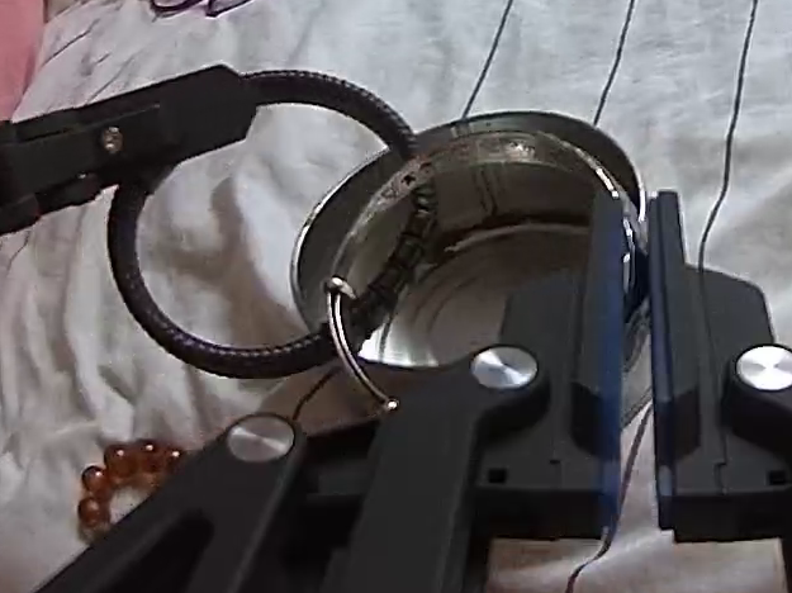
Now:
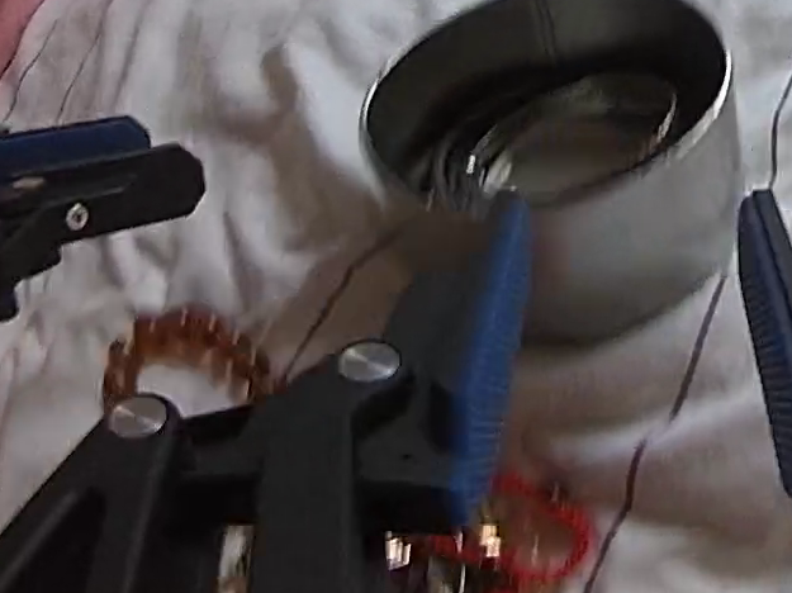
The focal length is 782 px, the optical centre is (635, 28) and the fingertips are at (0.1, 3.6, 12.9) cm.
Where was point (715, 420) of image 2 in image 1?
[642, 550]
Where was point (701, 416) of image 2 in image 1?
[629, 547]
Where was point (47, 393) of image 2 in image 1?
[27, 515]
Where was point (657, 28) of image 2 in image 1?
[579, 166]
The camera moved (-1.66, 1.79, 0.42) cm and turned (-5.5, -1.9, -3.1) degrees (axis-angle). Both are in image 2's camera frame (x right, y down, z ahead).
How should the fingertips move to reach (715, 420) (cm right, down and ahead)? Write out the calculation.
In image 1: (642, 550)
Lens distortion: too large to triangulate
Estimated depth ≈ 15.5 cm
Right of the camera ≈ 1.7 cm
Down from the camera ≈ 8.6 cm
Offset = (right, down, depth) - fingertips = (1.7, 8.6, 15.5) - (0.1, 3.6, 12.9) = (1.6, 5.0, 2.6) cm
Between the fingers? no
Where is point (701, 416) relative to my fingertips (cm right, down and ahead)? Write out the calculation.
In image 1: (629, 547)
Lens distortion: too large to triangulate
Estimated depth ≈ 15.7 cm
Right of the camera ≈ 1.5 cm
Down from the camera ≈ 8.6 cm
Offset = (right, down, depth) - fingertips = (1.5, 8.6, 15.7) - (0.1, 3.6, 12.9) = (1.4, 5.0, 2.8) cm
Between the fingers? no
